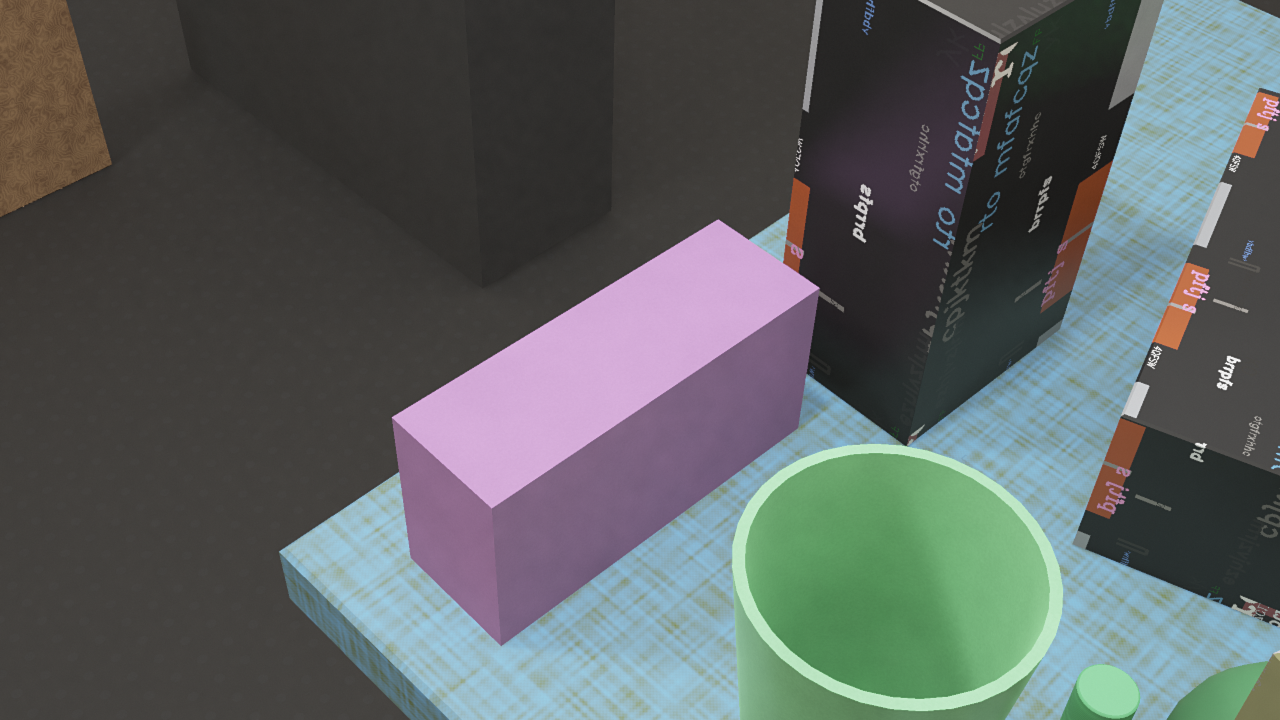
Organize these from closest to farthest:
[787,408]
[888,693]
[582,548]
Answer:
[888,693] < [582,548] < [787,408]

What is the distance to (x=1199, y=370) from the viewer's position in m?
0.466

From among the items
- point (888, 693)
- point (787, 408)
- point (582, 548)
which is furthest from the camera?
point (787, 408)

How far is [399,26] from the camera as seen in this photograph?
1564mm

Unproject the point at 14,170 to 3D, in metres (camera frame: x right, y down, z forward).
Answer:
(-0.741, -0.225, 1.766)

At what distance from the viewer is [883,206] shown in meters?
0.475

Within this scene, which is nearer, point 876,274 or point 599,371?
point 599,371

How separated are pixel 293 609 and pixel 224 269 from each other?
1.646ft

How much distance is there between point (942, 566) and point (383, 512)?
0.650ft

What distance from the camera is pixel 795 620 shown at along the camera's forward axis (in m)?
0.406

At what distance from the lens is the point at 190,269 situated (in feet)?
5.692

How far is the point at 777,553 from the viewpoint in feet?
1.250

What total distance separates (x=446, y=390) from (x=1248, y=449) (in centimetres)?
24.0

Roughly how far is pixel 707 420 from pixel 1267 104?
10.37 inches

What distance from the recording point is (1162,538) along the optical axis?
0.475 m

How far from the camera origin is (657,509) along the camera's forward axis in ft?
1.600

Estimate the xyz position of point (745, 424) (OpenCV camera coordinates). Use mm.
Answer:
(35, 22, 500)

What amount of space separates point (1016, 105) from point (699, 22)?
1748 millimetres

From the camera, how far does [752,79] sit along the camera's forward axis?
203.9 cm

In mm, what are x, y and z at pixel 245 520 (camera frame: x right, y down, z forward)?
(-391, 159, 1477)

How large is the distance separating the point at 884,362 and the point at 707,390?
0.255 ft
